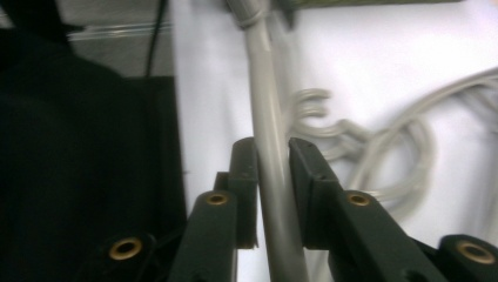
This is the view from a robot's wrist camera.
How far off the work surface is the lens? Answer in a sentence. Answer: The camera is at 8.0 inches.
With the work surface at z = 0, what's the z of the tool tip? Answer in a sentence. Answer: I'd estimate 4.1 inches.
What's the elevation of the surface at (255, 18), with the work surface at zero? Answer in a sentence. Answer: Its height is 4.1 inches.
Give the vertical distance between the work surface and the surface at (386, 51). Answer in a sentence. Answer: Its height is 0.0 inches.
